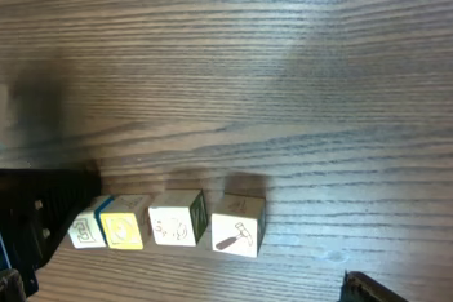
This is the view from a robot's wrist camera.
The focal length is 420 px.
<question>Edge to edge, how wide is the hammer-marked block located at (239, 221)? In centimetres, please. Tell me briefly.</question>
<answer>The hammer-marked block located at (239, 221) is roughly 3.3 centimetres across.</answer>
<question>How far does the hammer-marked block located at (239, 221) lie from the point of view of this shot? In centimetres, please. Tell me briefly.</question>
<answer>The depth of the hammer-marked block located at (239, 221) is 26.8 centimetres.</answer>
